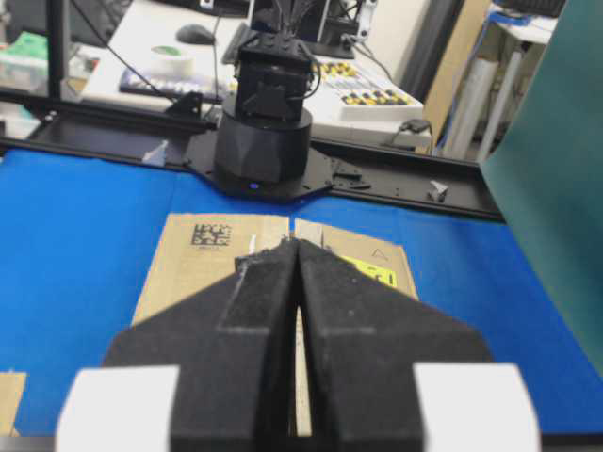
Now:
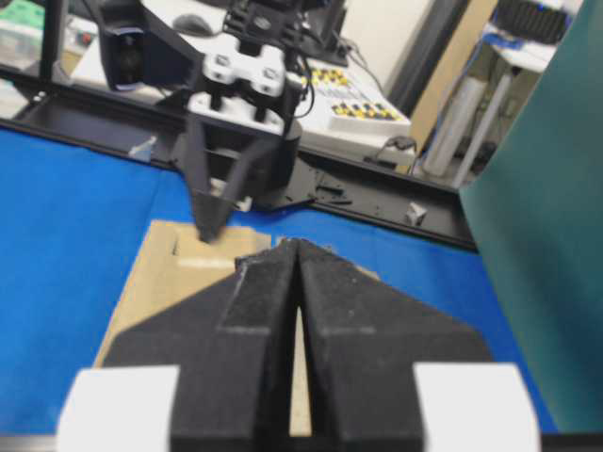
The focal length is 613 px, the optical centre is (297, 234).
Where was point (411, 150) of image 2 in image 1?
[426, 132]
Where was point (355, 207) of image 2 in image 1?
[375, 190]
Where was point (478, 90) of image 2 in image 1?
[489, 71]
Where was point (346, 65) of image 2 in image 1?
[352, 57]
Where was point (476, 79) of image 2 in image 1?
[486, 60]
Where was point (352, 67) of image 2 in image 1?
[359, 58]
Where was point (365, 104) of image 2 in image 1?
[375, 92]
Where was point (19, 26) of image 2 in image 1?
[29, 59]
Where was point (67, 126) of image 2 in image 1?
[80, 140]
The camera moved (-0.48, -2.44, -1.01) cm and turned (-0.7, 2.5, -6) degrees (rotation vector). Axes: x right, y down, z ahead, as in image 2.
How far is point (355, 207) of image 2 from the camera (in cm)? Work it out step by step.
Match in image 1: (375, 190)
Lens distortion: small
Corrected for the turn = (375, 190) rotated by (0.7, -2.5, 6) degrees = (353, 190)
Disparity in y = 190 - 207 = -17 px
Pixels from centre = 190 - 234 = -44 px
Depth = (focal length * move down - pixels from centre * move ahead) / disparity = (613 * (-2.44) - (-44) * (-1.01)) / (-17) = (-1495.72 - 44.44) / (-17) = -1540.16 / (-17) = 90.6 cm
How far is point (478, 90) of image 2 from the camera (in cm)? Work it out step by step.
Match in image 1: (489, 71)
Lens distortion: small
Corrected for the turn = (489, 71) rotated by (0.7, -2.5, 6) degrees = (477, 85)
Disparity in y = 85 - 90 = -5 px, too small to triangulate
Depth: about 286.9 cm
